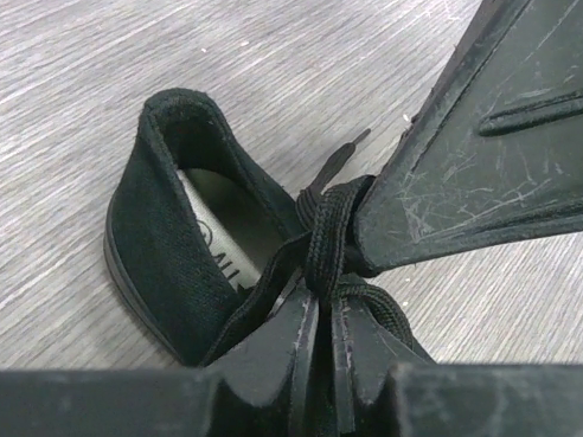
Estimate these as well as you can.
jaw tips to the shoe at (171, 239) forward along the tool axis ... 0.9 cm
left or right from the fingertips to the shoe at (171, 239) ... Left
